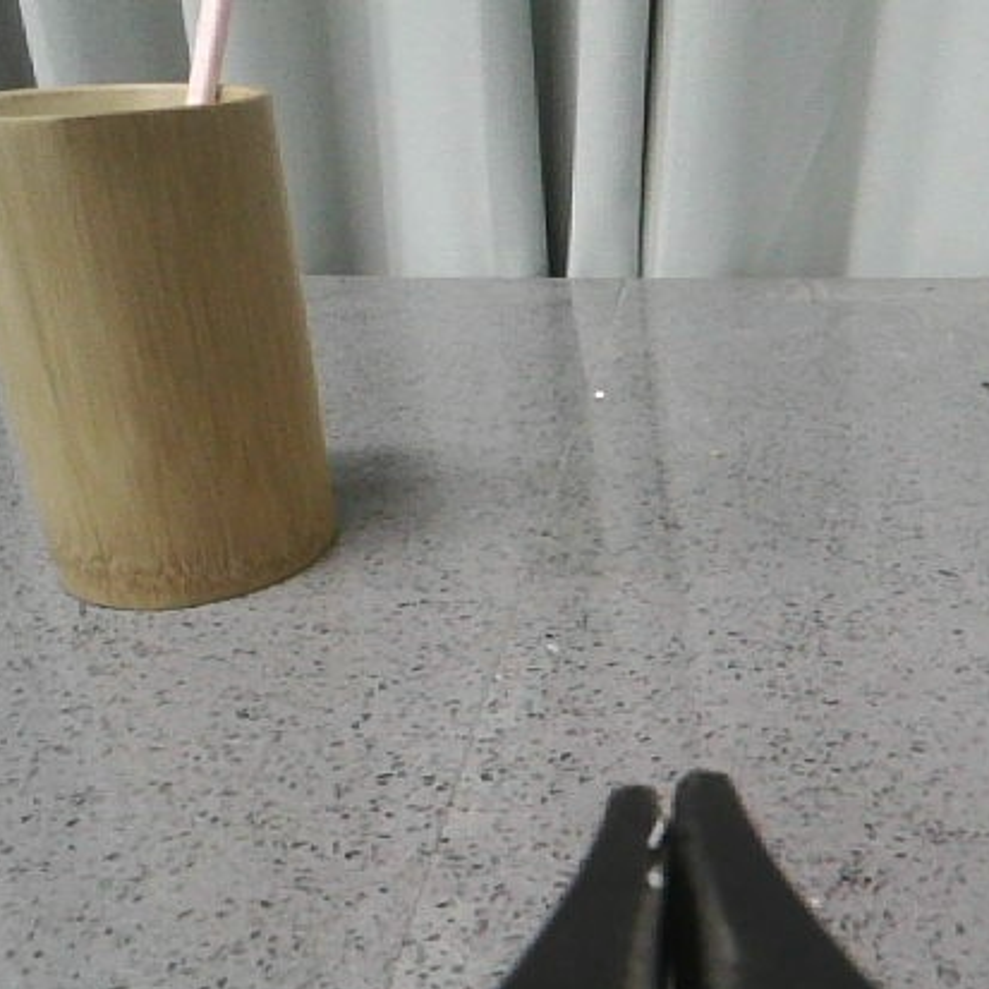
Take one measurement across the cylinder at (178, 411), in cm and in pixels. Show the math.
Actual size: about 14.9 cm
Opposite edges: (91, 85), (228, 599)
Size in pixels = sqrt((228 - 91)^2 + (599 - 85)^2) = 532 px
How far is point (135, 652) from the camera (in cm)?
30.5
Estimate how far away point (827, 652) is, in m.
0.302
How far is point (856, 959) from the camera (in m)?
0.210
